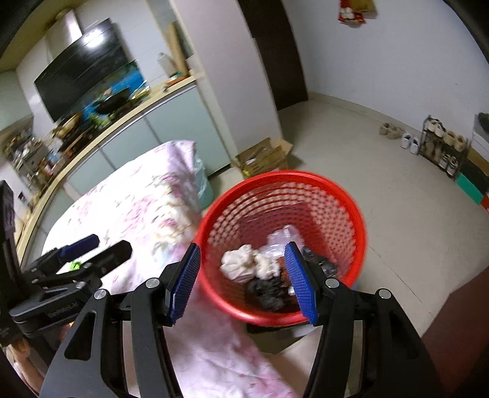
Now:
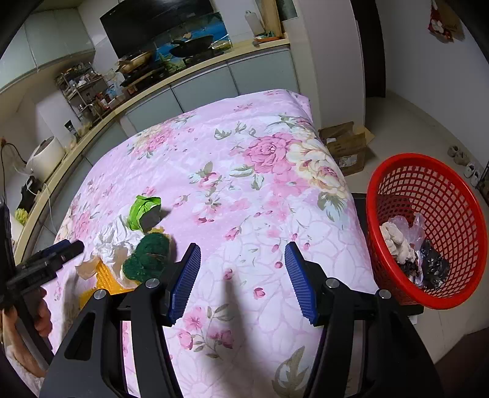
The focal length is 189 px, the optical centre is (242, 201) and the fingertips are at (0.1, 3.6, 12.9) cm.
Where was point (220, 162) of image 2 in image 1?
[113, 228]
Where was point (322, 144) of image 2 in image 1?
[175, 196]
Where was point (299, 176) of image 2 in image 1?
[148, 232]
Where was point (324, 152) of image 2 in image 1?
[172, 204]
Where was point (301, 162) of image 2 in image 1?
[151, 219]
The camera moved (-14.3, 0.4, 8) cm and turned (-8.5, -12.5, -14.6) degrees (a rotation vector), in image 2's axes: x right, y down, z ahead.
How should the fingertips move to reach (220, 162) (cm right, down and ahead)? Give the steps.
Match in image 1: (113, 228)
Lens distortion: too large to triangulate
Depth ≈ 25.5 cm
Right of the camera = (x − centre x) × depth / focal length = (220 − 242) × 25.5 / 189 = -3.0 cm
Down from the camera = (y − centre y) × depth / focal length = (162 − 201) × 25.5 / 189 = -5.3 cm
From the fingertips = (right, down, depth) − fingertips = (-3.0, -5.3, 25.5) − (0.1, 3.6, 12.9) = (-3.1, -8.9, 12.6) cm
Is that point where the fingertips would close? no
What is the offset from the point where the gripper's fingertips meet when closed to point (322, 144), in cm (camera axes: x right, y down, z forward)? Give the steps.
Match in image 1: (175, 196)
Lens distortion: too large to triangulate
Depth ≈ 23.0 cm
Right of the camera ≈ 10.8 cm
Down from the camera ≈ -7.6 cm
From the fingertips = (right, down, depth) − fingertips = (10.8, -7.6, 23.0) − (0.1, 3.6, 12.9) = (10.7, -11.2, 10.1) cm
Is that point where the fingertips would close? no
